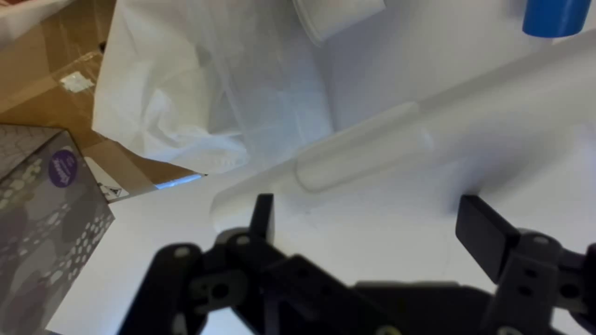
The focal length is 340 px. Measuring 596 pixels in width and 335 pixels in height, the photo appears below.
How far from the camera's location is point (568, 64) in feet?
0.363

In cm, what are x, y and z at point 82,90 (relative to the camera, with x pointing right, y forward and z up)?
(-15.8, 24.8, 5.7)

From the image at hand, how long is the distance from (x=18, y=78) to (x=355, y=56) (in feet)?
0.833

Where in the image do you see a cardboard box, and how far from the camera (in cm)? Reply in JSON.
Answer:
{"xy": [61, 88], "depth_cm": 25.0}

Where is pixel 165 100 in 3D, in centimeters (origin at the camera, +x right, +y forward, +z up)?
(-7.1, 18.1, 3.6)

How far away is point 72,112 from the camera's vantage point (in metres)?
0.263

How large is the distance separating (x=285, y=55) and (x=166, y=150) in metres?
0.103

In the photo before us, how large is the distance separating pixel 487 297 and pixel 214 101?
14.1 cm

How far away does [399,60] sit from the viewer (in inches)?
9.88

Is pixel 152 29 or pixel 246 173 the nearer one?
pixel 152 29

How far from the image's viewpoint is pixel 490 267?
0.436ft

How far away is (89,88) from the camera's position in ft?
0.808

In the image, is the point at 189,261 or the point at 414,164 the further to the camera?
the point at 414,164

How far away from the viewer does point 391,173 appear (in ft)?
0.459

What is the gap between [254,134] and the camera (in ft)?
0.647

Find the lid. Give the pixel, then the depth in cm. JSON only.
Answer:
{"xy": [363, 154], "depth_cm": 13.8}

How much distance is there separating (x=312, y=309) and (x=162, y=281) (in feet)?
0.143

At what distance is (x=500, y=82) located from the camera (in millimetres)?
119

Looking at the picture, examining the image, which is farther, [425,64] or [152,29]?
[425,64]
